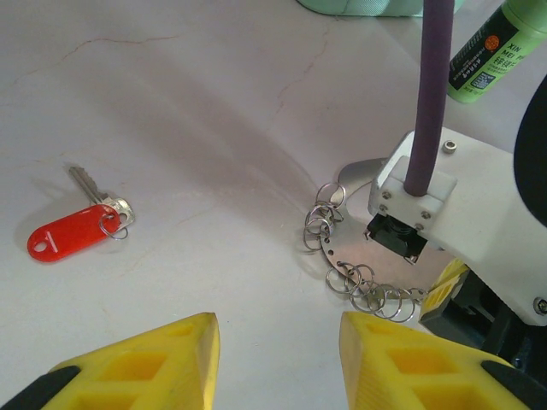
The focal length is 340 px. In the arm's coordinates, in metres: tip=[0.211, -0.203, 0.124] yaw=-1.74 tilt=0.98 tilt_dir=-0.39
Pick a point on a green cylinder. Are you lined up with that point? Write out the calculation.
Green cylinder: pixel (515, 29)
Spot straight below the gripper: (217, 357)
Offset right in the image ~ 0.227 m
Offset up in the image ~ 0.259 m
Image right, in the arm's axes = (cos(yaw), sin(yaw)) = (cos(-1.74), sin(-1.74)) = (-0.168, -0.986)
Image up, in the arm's axes = (-sin(yaw), cos(yaw)) = (0.986, -0.168)
Move = offset right * image right + offset up * image up = 0.227 * (-0.168, -0.986) + 0.259 * (0.986, -0.168) = (0.217, -0.267) m
Goal = tip + move = (0.211, -0.203) + (0.217, -0.267) = (0.428, -0.470) m
Distance to move = sqrt(0.217**2 + (-0.267)**2) = 0.344 m
Lined up (within 0.02 m)? 0.344 >= 0.02, so no
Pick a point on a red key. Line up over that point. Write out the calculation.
Red key: pixel (77, 231)
Spot straight below the gripper: (217, 357)
Offset right in the image ~ -0.085 m
Offset up in the image ~ 0.064 m
Image right, in the arm's axes = (cos(yaw), sin(yaw)) = (cos(-1.74), sin(-1.74)) = (-0.168, -0.986)
Image up, in the arm's axes = (-sin(yaw), cos(yaw)) = (0.986, -0.168)
Move = offset right * image right + offset up * image up = -0.085 * (-0.168, -0.986) + 0.064 * (0.986, -0.168) = (0.077, 0.073) m
Goal = tip + move = (0.211, -0.203) + (0.077, 0.073) = (0.288, -0.130) m
Distance to move = sqrt(0.077**2 + 0.073**2) = 0.106 m
Lined up before moving (within 0.02 m)? 0.106 >= 0.02, so no
